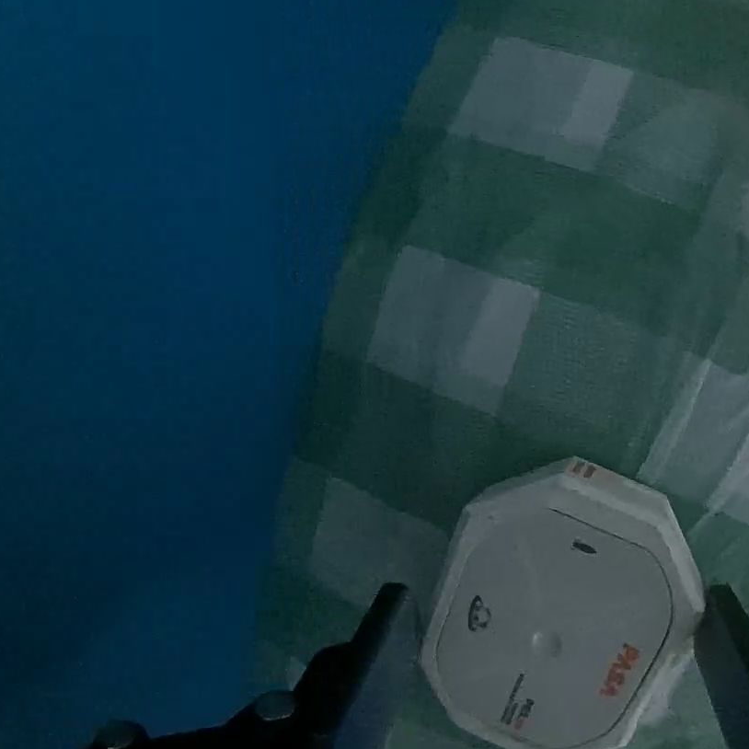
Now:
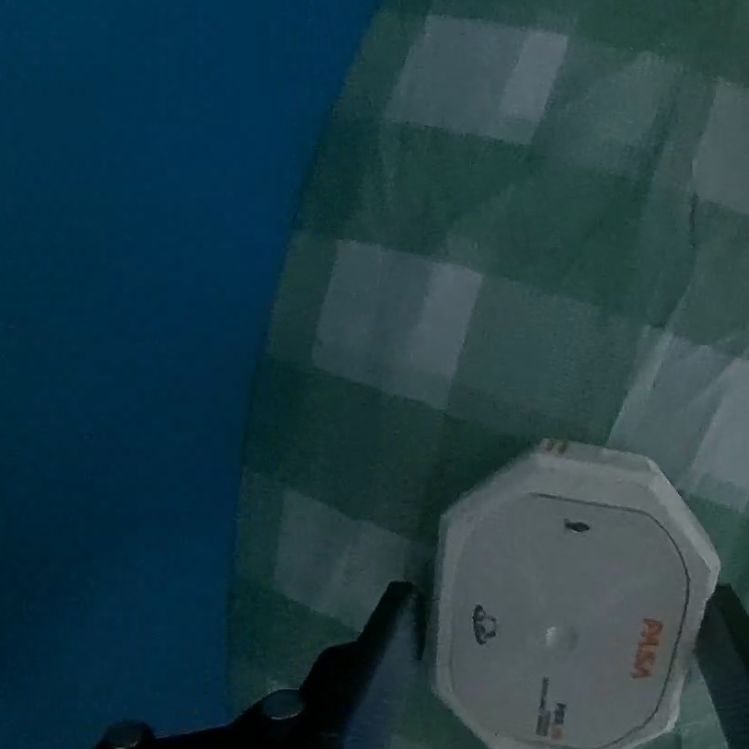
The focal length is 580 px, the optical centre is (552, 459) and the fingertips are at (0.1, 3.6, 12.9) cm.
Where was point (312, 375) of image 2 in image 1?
[367, 372]
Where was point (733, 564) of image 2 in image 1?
out of view
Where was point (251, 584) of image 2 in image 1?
[286, 573]
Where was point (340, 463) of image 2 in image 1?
[388, 458]
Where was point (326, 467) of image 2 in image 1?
[374, 461]
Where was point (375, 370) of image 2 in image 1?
[429, 372]
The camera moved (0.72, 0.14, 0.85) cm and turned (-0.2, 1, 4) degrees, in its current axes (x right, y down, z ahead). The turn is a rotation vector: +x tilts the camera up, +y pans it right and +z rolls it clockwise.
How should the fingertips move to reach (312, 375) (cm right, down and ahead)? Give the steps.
Same point in image 1: (367, 372)
Lens distortion: too large to triangulate
Depth by eye ≈ 13.6 cm
Right of the camera ≈ -6.0 cm
Down from the camera ≈ -2.1 cm
From the fingertips = (right, down, depth) - fingertips = (-6.0, -2.1, 13.6) - (0.1, 3.6, 12.9) = (-6.1, -5.7, 0.7) cm
Between the fingers? no
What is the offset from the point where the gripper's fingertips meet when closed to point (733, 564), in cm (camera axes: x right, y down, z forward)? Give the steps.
Same point in image 1: out of view, so can't triangulate
Depth by eye ≈ 13.6 cm
Right of the camera ≈ 4.5 cm
Down from the camera ≈ 2.6 cm
From the fingertips = (right, down, depth) - fingertips = (4.5, 2.6, 13.6) - (0.1, 3.6, 12.9) = (4.4, -1.0, 0.7) cm
Between the fingers? maybe
